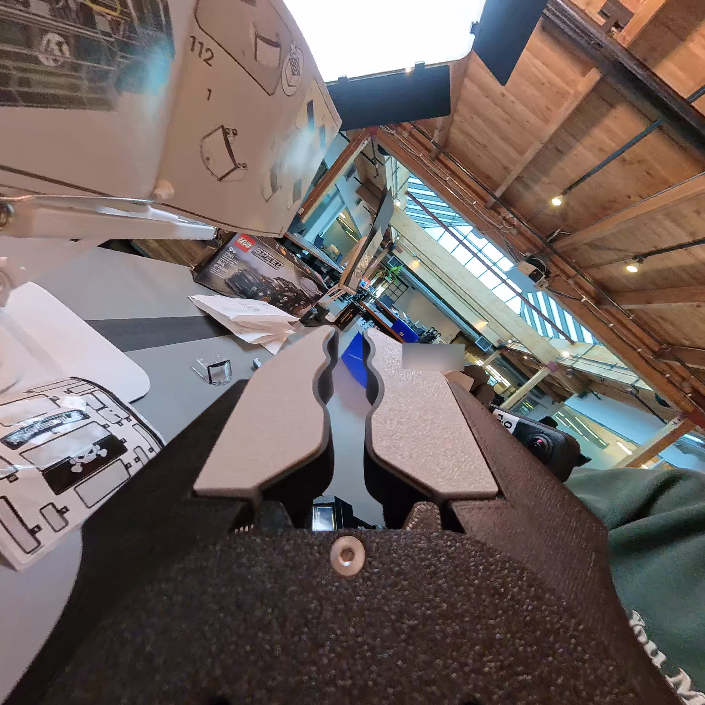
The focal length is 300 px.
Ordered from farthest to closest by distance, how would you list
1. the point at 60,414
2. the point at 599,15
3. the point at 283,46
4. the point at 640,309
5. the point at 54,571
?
the point at 640,309 > the point at 599,15 > the point at 60,414 > the point at 283,46 > the point at 54,571

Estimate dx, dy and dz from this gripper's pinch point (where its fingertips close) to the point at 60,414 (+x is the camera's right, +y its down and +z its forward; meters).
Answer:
(-0.201, 0.052, 0.061)

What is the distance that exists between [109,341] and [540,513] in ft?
1.23

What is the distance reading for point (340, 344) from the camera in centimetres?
111.0

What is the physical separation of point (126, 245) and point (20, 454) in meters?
2.01

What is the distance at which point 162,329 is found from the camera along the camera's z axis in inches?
14.80

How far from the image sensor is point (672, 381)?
4.62 m

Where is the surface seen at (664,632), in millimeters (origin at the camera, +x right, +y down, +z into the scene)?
(252, 226, 239)

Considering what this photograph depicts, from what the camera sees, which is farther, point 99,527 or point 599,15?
point 599,15

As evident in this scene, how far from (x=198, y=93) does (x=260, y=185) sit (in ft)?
0.24

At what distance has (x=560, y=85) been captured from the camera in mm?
2753

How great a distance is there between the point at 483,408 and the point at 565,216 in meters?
5.41

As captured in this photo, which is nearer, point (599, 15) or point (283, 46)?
point (283, 46)

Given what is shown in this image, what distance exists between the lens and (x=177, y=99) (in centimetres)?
14.7

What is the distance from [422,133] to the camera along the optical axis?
4.79 metres

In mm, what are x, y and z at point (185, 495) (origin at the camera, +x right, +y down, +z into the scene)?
(-35, 30, 61)

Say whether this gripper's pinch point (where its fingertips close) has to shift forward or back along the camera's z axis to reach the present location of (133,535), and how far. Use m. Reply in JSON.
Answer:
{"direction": "back", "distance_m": 0.089}

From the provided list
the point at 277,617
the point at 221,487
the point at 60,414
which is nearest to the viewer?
the point at 277,617

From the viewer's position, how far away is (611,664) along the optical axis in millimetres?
39

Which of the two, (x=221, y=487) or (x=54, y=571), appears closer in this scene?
(x=221, y=487)

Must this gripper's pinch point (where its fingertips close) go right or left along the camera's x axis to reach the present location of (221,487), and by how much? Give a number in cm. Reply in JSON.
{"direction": "left", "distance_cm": 2.7}

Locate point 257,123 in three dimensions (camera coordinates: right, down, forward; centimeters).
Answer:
(-6.0, -14.5, 18.7)

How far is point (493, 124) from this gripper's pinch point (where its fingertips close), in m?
4.94

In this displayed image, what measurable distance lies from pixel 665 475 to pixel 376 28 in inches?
26.14

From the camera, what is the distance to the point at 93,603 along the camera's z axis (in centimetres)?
4.6

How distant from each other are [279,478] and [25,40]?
12.3 centimetres

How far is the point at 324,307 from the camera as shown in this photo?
1.15 metres
